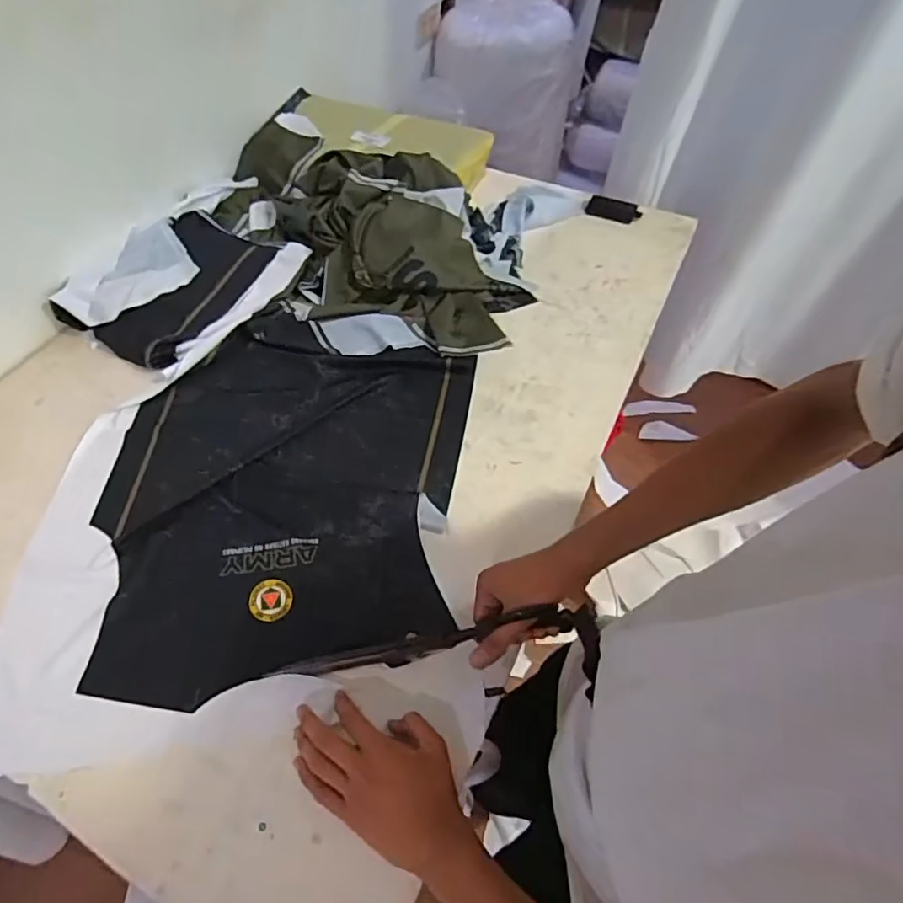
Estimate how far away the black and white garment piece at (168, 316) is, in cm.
87.7
